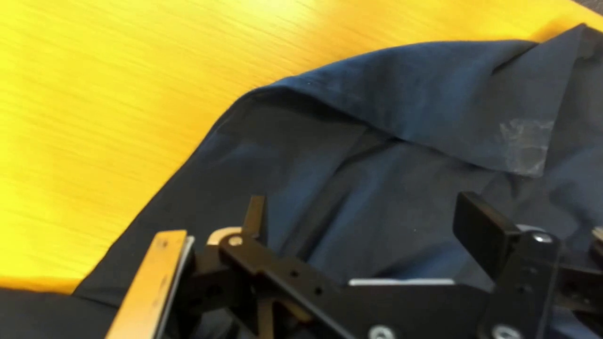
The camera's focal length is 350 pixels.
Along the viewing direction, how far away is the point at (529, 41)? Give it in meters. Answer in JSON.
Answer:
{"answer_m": 0.250}
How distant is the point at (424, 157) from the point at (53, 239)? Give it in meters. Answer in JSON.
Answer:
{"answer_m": 0.262}
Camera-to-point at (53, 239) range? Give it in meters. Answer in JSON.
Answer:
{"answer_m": 0.231}
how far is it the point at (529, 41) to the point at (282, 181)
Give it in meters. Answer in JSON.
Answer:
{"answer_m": 0.205}
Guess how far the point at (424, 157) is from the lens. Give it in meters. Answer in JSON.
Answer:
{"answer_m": 0.253}
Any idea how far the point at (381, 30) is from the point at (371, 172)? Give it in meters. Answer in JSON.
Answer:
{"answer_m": 0.099}
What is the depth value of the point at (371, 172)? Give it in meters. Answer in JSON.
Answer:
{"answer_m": 0.249}
